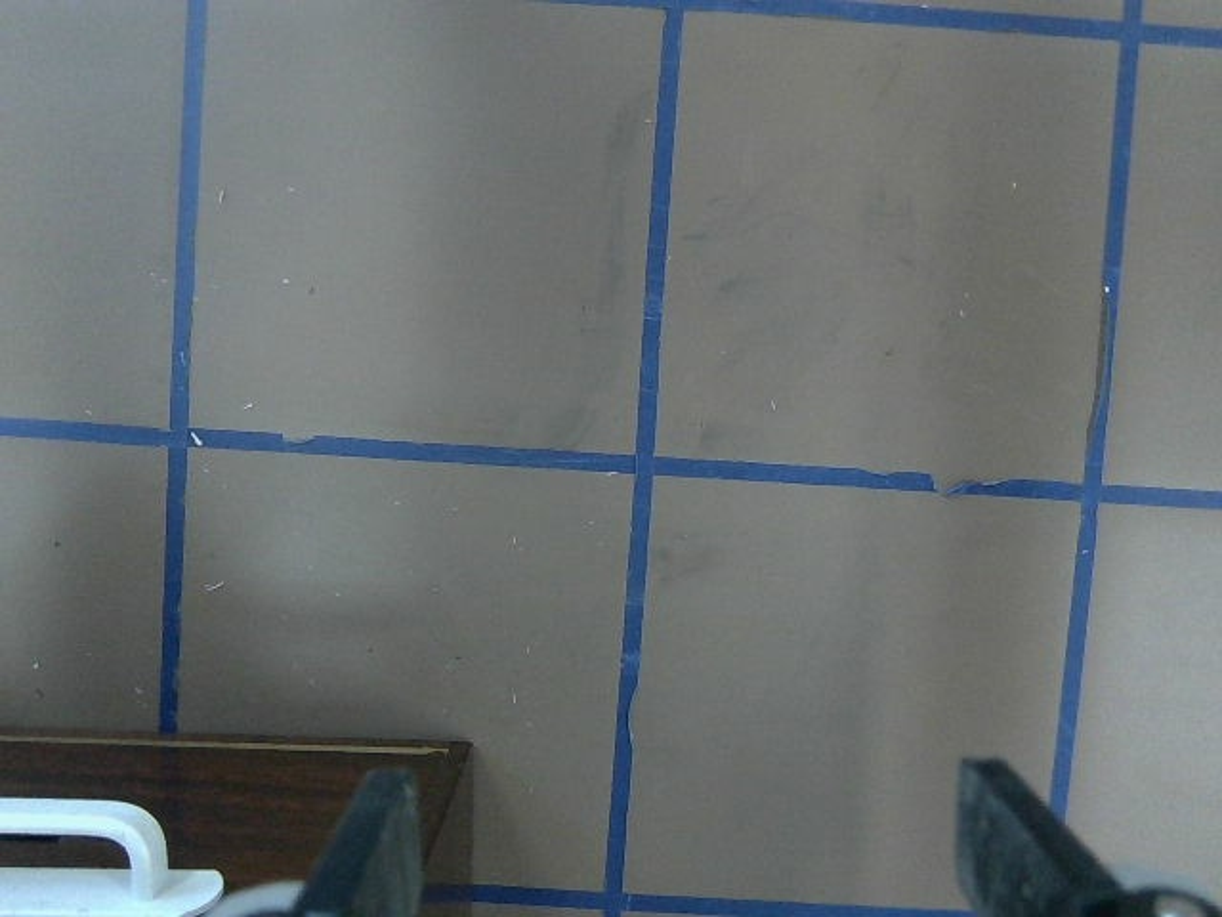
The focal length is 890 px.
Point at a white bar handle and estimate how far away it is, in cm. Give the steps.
Pixel: (121, 822)
Endpoints: (24, 798), (167, 867)
Size in the image = sqrt((167 - 24)**2 + (867 - 798)**2) = 159 px
Physical size ~ 6.0 cm
Distance = focal length * physical size / size in the image = 890 * 6.0 / 159 = 33.6 cm
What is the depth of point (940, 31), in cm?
45.2
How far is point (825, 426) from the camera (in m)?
0.466
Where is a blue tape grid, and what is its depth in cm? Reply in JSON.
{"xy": [1131, 33], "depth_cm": 45.3}
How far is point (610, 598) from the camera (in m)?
0.471
